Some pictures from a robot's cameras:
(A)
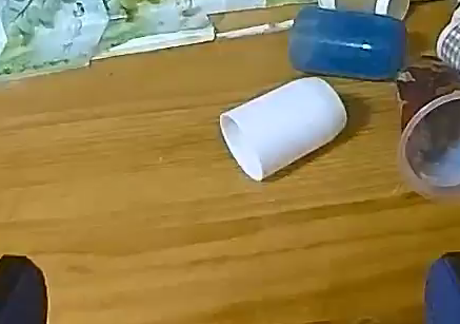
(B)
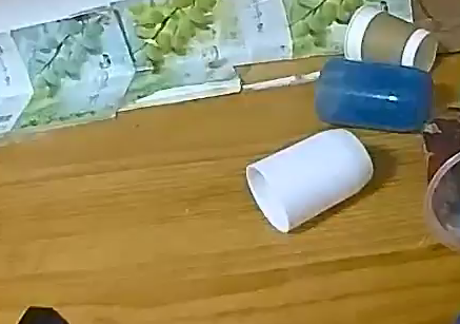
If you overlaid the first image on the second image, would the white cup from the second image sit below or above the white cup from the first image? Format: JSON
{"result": "below"}

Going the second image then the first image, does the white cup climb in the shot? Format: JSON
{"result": "yes"}

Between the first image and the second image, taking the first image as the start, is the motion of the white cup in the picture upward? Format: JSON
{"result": "no"}

